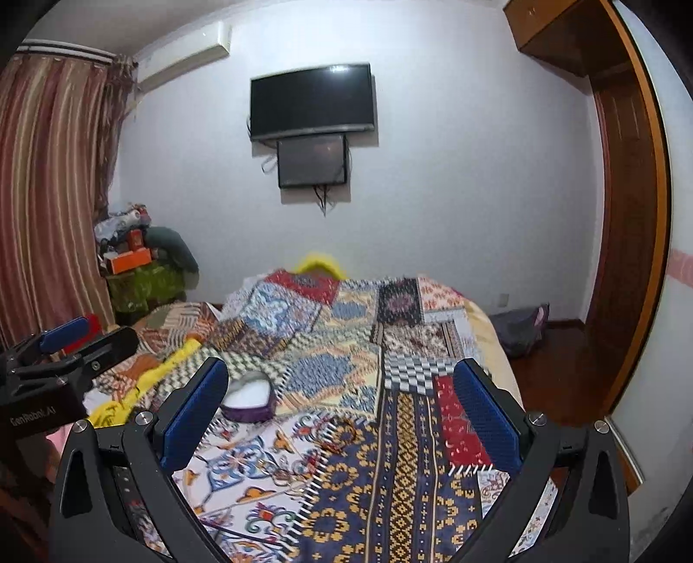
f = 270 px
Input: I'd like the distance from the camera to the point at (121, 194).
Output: About 161.2 cm
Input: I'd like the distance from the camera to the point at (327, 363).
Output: About 49.0 cm
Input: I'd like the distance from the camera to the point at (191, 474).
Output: About 22.4 cm
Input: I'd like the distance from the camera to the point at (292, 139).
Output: About 132.8 cm
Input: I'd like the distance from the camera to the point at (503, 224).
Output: About 138.9 cm
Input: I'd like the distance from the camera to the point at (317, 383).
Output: About 43.8 cm
